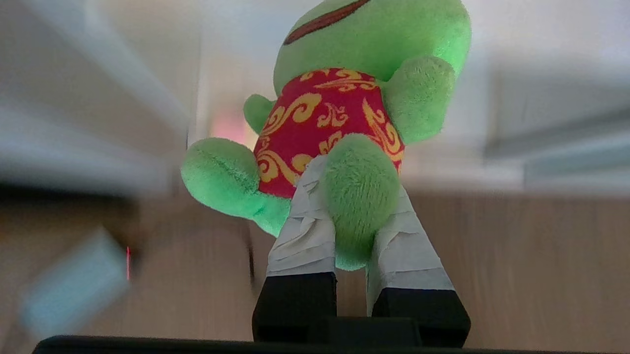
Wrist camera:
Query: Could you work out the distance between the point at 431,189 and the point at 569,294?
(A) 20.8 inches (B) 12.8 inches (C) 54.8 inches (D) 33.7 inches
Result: A
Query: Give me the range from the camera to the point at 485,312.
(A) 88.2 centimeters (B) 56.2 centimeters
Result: A
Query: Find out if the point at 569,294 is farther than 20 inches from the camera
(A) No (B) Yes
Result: B
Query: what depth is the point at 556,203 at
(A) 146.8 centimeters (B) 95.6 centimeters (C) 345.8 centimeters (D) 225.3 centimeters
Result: B
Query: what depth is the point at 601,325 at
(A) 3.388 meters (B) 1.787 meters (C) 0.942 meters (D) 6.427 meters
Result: C
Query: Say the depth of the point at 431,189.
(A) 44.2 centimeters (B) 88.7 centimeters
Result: B
